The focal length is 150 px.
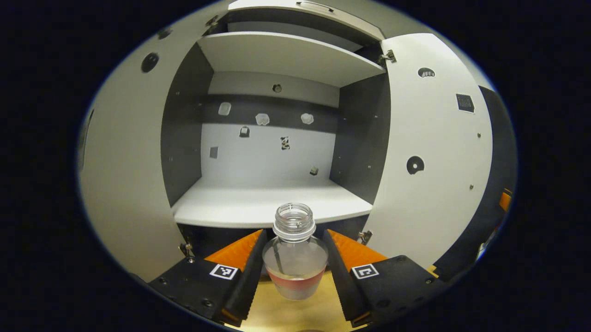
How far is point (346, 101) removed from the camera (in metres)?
0.471

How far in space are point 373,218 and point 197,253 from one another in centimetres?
48.3

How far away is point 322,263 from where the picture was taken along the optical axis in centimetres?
9.7

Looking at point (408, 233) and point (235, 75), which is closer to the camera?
point (408, 233)

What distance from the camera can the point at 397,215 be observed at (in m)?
0.252

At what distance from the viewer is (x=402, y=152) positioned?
258 millimetres

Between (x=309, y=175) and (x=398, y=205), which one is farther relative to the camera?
(x=309, y=175)

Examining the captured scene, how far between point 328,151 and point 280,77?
36.8cm

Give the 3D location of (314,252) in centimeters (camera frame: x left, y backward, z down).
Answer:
(-1.5, -10.1, 7.6)

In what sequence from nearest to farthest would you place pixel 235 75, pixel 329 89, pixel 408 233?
pixel 408 233, pixel 235 75, pixel 329 89

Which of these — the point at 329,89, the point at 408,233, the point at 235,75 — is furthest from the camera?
the point at 329,89

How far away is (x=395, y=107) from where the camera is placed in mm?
265

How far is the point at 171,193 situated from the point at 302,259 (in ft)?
0.929

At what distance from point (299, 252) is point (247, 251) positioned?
41mm

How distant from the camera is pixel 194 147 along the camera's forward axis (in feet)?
1.153

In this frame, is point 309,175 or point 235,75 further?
point 309,175

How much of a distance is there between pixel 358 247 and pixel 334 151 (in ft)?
1.635

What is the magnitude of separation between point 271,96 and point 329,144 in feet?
0.976

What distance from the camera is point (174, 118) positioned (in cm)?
20.2

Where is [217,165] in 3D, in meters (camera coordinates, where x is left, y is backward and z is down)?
(0.263, -0.454, -0.014)

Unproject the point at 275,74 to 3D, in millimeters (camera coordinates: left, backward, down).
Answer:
(69, -418, -379)

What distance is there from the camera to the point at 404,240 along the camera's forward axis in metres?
0.213

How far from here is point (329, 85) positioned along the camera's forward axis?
1.595ft
